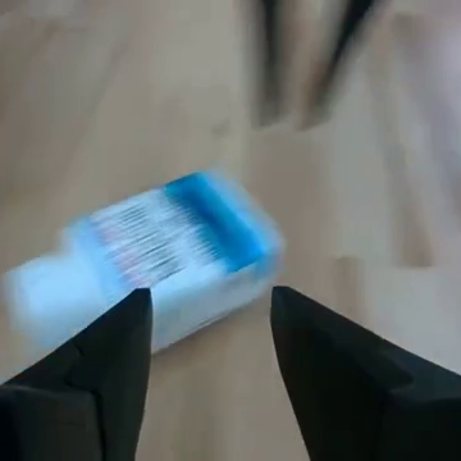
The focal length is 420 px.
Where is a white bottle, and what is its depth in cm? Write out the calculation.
Pixel: (185, 241)
Opposite edges: (109, 206), (176, 340)
Apparent size = sqrt((176 - 109)^2 + (340 - 206)^2) = 150 px
Physical size ≈ 5.3 cm
Depth = focal length * physical size / apparent size = 420 * 5.3 / 150 = 14.8 cm
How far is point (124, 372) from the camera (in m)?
0.07
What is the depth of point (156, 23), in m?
0.30
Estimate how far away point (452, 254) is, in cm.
19.1
